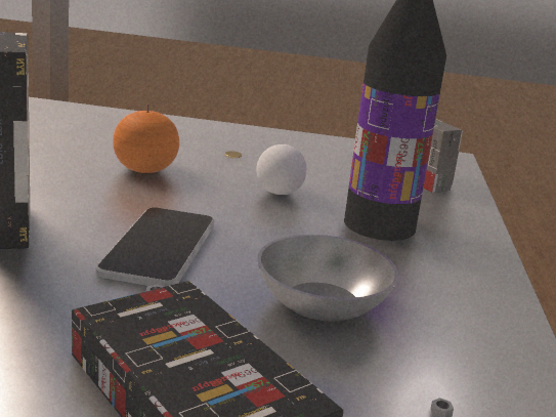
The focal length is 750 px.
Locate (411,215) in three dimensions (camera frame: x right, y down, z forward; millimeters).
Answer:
(135, 7, 754)

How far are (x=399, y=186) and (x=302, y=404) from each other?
34.2 centimetres

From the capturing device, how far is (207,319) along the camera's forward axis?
1.680ft

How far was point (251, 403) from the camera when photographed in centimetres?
43.3

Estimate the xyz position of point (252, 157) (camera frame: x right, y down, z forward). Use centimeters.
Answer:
(-3.3, -6.6, 95.6)

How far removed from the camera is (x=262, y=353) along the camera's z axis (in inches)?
18.89

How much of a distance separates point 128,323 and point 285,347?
122 mm

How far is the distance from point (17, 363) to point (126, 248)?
17.5 centimetres

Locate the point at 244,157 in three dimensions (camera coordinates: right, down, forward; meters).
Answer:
(-0.043, -0.066, 0.952)

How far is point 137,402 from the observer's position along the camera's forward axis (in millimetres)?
442

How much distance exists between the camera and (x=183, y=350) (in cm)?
47.4

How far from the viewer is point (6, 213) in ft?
2.110

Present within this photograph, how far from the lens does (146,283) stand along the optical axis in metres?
0.618

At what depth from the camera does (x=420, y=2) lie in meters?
0.685

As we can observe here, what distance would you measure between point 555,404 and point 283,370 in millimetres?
202

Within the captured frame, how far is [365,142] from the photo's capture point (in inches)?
28.85
